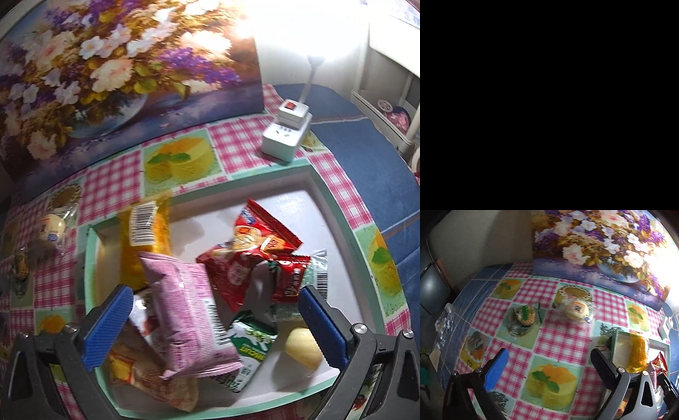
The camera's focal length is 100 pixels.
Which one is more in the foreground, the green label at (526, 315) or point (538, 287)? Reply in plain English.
Closer: the green label at (526, 315)

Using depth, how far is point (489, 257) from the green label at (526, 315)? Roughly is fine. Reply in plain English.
Straight line: 21 inches.

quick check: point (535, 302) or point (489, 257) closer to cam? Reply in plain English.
Point (535, 302), it seems.

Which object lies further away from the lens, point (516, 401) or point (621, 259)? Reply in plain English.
Looks like point (621, 259).

